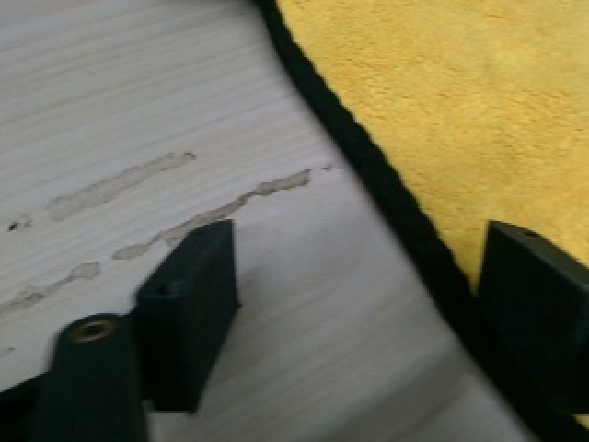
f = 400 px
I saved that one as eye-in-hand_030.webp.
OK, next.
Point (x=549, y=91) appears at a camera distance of 14 centimeters.
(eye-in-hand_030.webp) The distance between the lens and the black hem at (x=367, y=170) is 13 centimeters.
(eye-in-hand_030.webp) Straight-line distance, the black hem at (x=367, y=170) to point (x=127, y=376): 9 centimeters.
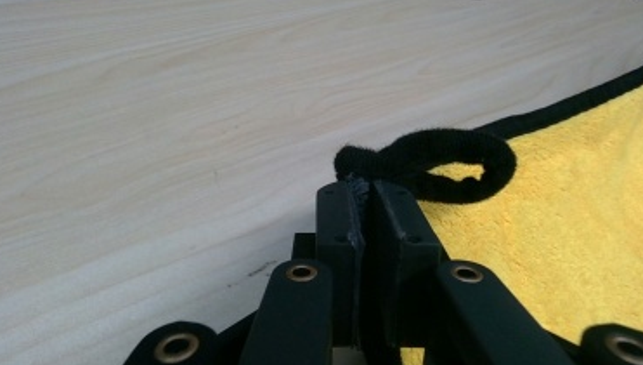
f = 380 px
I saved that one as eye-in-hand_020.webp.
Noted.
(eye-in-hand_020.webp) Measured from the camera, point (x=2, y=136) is 18 centimeters away.
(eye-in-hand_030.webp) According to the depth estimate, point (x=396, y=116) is 14 centimeters from the camera.
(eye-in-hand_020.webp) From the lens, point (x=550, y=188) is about 20 centimeters away.
